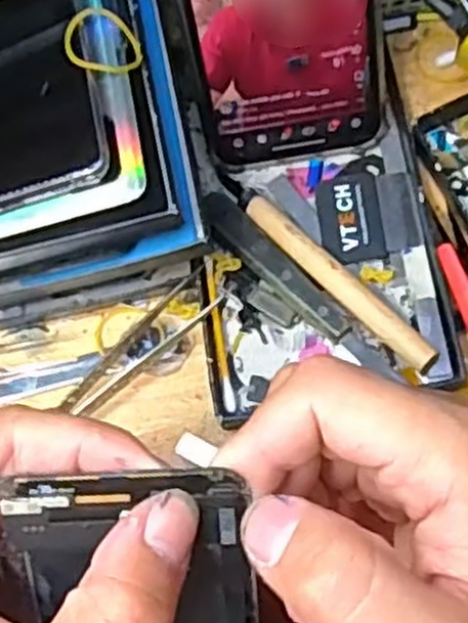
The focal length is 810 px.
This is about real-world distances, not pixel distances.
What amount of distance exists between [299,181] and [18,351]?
139mm

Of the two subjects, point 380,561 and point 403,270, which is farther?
point 403,270

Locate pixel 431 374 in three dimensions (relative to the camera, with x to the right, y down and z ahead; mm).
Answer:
(77, 25, 310)

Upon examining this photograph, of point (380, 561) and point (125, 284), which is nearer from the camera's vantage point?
point (380, 561)

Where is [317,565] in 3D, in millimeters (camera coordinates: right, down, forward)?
(18, 55, 173)

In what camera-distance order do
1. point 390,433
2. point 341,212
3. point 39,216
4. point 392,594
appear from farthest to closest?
point 341,212 > point 39,216 > point 390,433 > point 392,594

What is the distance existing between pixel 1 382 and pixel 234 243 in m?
0.11

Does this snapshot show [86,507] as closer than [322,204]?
Yes

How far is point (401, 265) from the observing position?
0.33m

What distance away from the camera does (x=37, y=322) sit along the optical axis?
347 mm

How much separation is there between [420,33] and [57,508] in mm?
276

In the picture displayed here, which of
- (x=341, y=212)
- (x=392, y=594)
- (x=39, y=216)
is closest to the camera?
(x=392, y=594)

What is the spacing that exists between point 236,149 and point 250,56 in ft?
0.14

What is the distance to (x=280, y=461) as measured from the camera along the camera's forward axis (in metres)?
0.20

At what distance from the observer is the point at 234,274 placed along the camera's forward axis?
33.6 cm

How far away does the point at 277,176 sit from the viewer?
1.163ft

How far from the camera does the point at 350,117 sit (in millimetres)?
340

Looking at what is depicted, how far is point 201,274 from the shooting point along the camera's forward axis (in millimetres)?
334

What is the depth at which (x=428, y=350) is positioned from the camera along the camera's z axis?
0.30 metres

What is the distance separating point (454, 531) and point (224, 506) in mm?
58

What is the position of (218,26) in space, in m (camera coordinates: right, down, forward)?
(-0.005, -0.108, 0.312)

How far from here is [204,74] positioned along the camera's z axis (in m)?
0.33
